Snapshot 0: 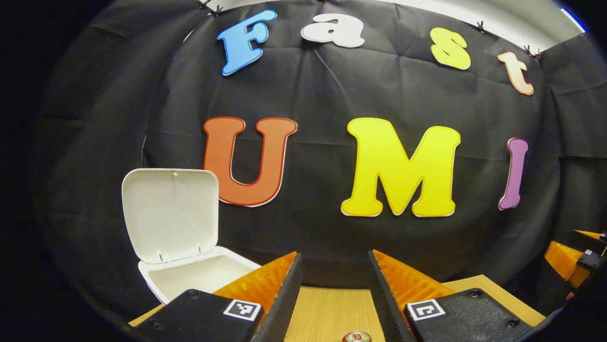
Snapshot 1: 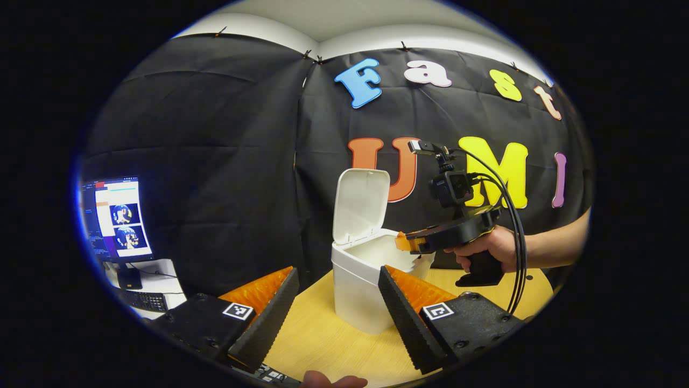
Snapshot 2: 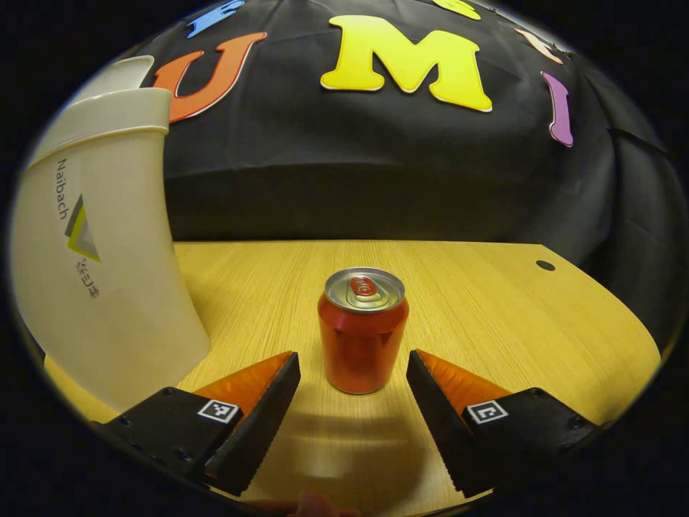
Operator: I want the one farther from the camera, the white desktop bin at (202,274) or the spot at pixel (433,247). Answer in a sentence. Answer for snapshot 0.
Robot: I think the spot at pixel (433,247).
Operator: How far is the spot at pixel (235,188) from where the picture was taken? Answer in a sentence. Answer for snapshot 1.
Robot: That's 58.2 centimeters.
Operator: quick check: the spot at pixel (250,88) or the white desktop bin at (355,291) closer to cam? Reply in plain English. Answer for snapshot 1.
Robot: The white desktop bin at (355,291), by the look of it.
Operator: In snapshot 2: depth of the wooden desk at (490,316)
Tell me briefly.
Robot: 25.0 centimeters from the camera.
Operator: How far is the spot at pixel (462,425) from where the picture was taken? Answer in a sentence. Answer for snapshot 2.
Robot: I'd say 5.6 centimeters.
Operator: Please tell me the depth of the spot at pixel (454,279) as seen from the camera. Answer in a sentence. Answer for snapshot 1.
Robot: It's about 52.2 centimeters away.
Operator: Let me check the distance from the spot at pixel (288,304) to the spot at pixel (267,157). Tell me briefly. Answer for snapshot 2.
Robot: Around 28.9 centimeters, point to point.
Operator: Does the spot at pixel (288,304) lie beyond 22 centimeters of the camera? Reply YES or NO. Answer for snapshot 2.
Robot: YES.
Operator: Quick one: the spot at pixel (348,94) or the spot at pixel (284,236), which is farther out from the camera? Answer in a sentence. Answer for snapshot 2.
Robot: It would be the spot at pixel (284,236).
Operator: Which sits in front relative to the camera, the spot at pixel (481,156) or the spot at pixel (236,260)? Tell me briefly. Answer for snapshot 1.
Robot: Going with the spot at pixel (481,156).
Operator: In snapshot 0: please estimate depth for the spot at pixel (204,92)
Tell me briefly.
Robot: 60.0 centimeters.
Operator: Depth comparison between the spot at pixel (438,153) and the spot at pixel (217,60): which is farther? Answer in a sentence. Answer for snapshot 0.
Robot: The spot at pixel (217,60) is the farther one.
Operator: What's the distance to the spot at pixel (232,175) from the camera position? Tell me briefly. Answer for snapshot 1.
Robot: About 56.7 centimeters.
